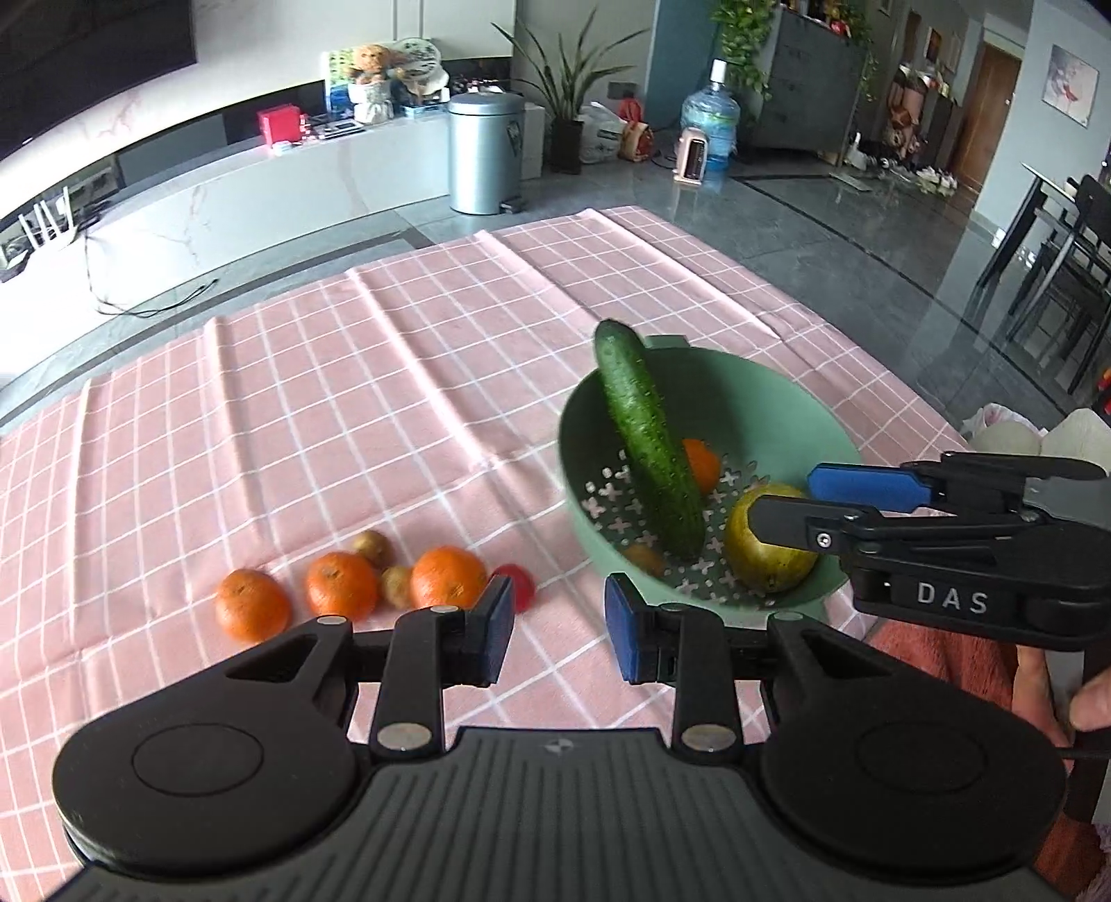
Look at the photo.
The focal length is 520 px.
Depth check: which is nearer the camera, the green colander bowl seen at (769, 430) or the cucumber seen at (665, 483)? the cucumber
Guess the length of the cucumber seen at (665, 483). about 15.8 centimeters
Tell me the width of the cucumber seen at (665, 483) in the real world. about 2.9 centimeters
